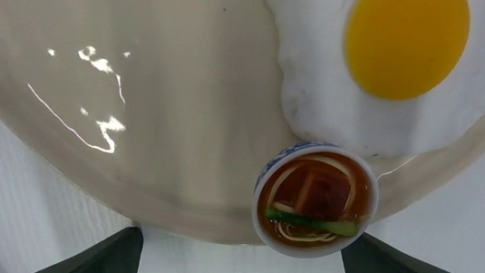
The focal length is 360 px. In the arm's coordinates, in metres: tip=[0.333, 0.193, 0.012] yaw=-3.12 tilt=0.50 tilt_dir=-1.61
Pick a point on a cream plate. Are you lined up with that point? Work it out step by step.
Cream plate: pixel (136, 76)
Spot straight below the gripper: (239, 236)
Gap right in the picture ≈ -0.035 m
Gap up in the picture ≈ 0.065 m
Picture right, in the arm's axes = (cos(yaw), sin(yaw)) = (cos(-3.12), sin(-3.12)) = (-1.000, -0.022)
Picture up, in the arm's axes = (-sin(yaw), cos(yaw)) = (0.022, -1.000)
Move = gap right × picture right + gap up × picture up = -0.035 × (-1.000, -0.022) + 0.065 × (0.022, -1.000) = (0.036, -0.064) m
Goal = tip + move = (0.333, 0.193) + (0.036, -0.064) = (0.369, 0.129) m
Distance to move = √(0.036² + (-0.064)²) = 0.073 m
Lined up (within 0.02 m)? 0.073 ≥ 0.02, so no
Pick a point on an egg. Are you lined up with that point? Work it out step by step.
Egg: pixel (396, 56)
Spot straight below the gripper: (239, 236)
Gap right in the picture ≈ 0.053 m
Gap up in the picture ≈ 0.070 m
Picture right, in the arm's axes = (cos(yaw), sin(yaw)) = (cos(-3.12), sin(-3.12)) = (-1.000, -0.022)
Picture up, in the arm's axes = (-sin(yaw), cos(yaw)) = (0.022, -1.000)
Move = gap right × picture right + gap up × picture up = 0.053 × (-1.000, -0.022) + 0.070 × (0.022, -1.000) = (-0.051, -0.071) m
Goal = tip + move = (0.333, 0.193) + (-0.051, -0.071) = (0.282, 0.122) m
Distance to move = √((-0.051)² + (-0.071)²) = 0.087 m
Lined up (within 0.02 m)? 0.087 ≥ 0.02, so no
